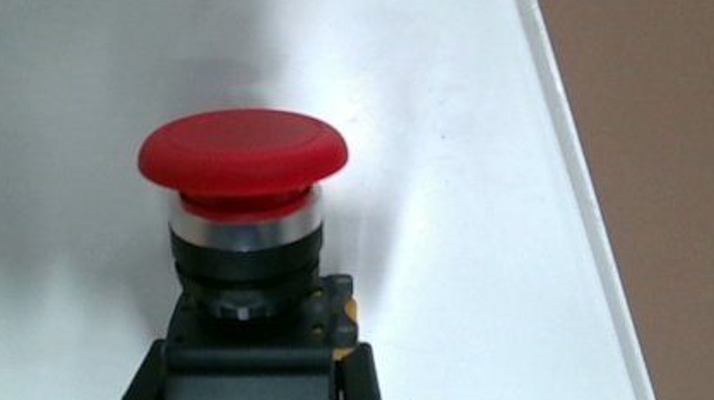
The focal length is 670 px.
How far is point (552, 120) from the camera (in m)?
0.298
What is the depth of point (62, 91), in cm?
24.3
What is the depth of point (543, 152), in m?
0.289
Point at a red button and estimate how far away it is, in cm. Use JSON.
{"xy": [242, 164], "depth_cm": 12.7}
